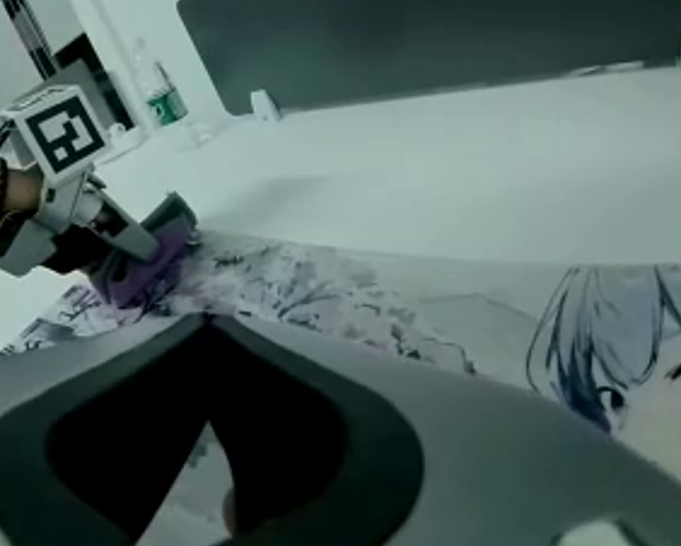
Q: Using depth, how far is the surface at 305,134 from the surface at 114,293?
A) 607 millimetres B) 1093 millimetres C) 337 millimetres
A: C
Q: whats closer to the camera the surface at 114,293 or the surface at 387,90
A) the surface at 387,90 B) the surface at 114,293
A: B
Q: How far back from the lens is the surface at 269,172?
A) 451 millimetres B) 1107 millimetres C) 706 millimetres D) 1735 millimetres
A: A
Q: The surface at 3,88 to the surface at 269,172, how far?
A) 2186 millimetres B) 1309 millimetres
A: A
